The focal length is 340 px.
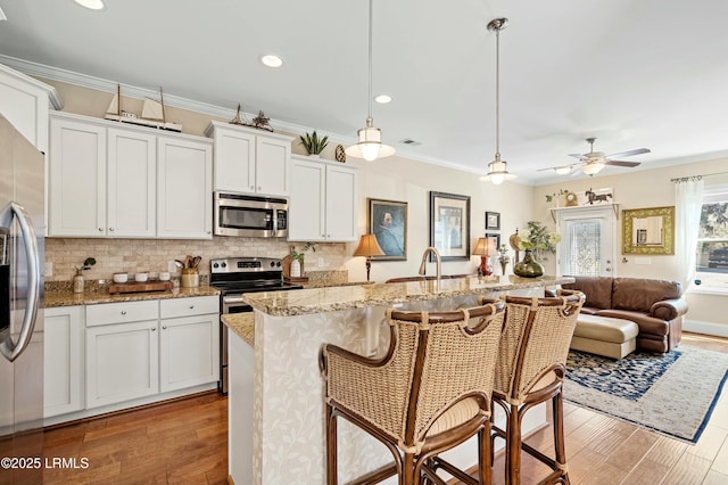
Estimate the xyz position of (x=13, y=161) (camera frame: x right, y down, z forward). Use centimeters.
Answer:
(-131, -30, 127)

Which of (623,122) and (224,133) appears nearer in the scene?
(224,133)

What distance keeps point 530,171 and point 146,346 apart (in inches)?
251

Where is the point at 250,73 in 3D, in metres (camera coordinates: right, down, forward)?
(-0.94, -1.40, 2.82)

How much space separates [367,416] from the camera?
1253mm

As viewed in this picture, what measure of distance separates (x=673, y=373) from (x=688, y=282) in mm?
2609

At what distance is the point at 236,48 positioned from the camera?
246 cm

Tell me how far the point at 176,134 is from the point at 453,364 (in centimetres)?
306

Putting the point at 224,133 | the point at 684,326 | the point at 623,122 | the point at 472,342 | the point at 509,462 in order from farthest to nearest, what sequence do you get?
the point at 684,326
the point at 623,122
the point at 224,133
the point at 509,462
the point at 472,342

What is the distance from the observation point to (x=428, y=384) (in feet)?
3.71

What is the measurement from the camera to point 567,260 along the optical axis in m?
6.73

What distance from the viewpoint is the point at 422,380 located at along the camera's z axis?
111cm

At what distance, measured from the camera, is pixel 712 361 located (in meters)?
3.93

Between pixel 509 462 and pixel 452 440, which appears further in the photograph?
pixel 509 462

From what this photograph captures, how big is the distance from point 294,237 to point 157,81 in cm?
186

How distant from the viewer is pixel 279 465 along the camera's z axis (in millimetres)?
1398

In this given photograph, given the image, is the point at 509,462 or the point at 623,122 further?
the point at 623,122

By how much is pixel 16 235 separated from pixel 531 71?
332 centimetres

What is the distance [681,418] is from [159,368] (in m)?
4.14

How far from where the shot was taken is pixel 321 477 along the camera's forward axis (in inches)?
59.7

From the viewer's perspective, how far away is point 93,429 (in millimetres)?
2422

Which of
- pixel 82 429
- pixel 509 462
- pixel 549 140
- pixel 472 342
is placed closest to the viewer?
pixel 472 342

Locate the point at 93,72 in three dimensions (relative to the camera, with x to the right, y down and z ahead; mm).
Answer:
(-2221, -1398, 2795)
